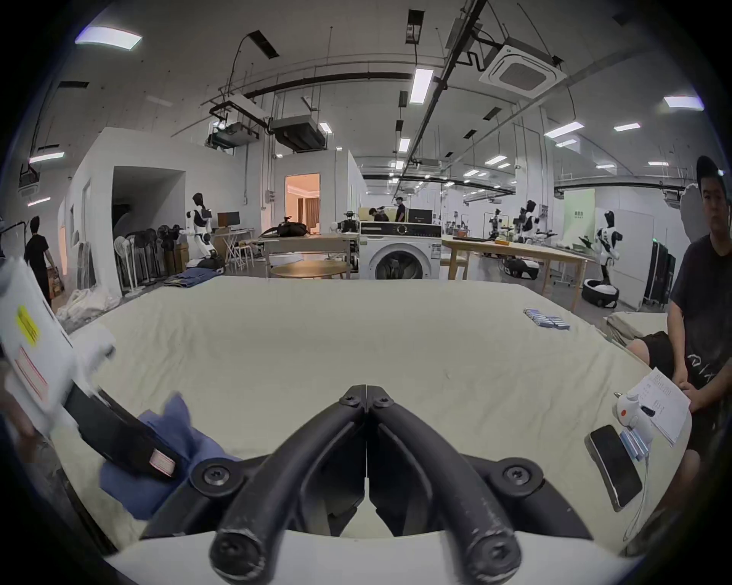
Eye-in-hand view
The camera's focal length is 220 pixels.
* **the point at [247, 189] depth value:** 5.20 metres
* **farther from lens, the point at [398, 254] or the point at [286, 198]:** the point at [286, 198]
* **sensor-to-point at [311, 242] distance:** 1.60 metres
* **the point at [493, 124] z-depth:** 5.67 metres
